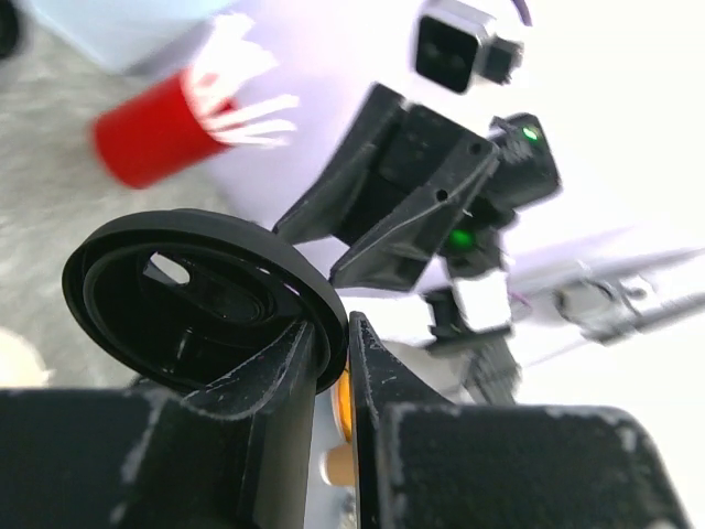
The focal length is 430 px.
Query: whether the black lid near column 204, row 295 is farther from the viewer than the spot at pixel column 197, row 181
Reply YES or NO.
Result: NO
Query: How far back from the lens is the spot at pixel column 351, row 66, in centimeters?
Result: 66.7
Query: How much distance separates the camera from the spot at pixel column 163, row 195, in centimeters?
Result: 62.3
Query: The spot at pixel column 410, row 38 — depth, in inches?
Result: 25.1
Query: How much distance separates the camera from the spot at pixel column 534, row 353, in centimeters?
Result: 96.9
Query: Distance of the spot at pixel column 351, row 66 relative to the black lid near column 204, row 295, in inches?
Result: 23.9
